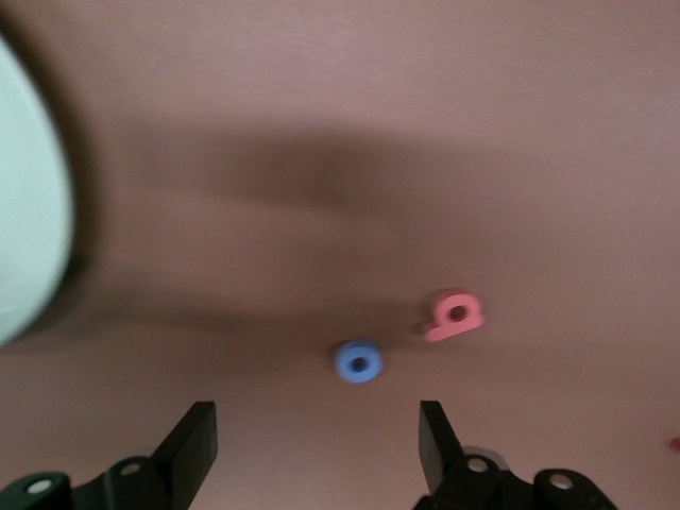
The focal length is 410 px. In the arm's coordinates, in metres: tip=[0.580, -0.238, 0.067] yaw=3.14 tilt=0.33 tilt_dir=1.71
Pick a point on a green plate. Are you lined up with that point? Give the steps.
Green plate: at (36, 201)
Where the gripper would land: (317, 317)
Offset right in the image ≈ -0.124 m
Offset up in the image ≈ 0.076 m
Image right, in the arm's axes = (cos(yaw), sin(yaw)) = (cos(3.14), sin(3.14)) = (-1.000, 0.002)
Image up, in the arm's axes = (-sin(yaw), cos(yaw)) = (-0.002, -1.000)
Move = offset right × image right + offset up × image up = -0.124 × (-1.000, 0.002) + 0.076 × (-0.002, -1.000) = (0.124, -0.076) m
New position = tip + move = (0.580, -0.238) + (0.124, -0.076) = (0.704, -0.314) m
Distance to move = √(0.124² + (-0.076)²) = 0.145 m
Lined up (within 0.02 m)? 0.145 ≥ 0.02, so no
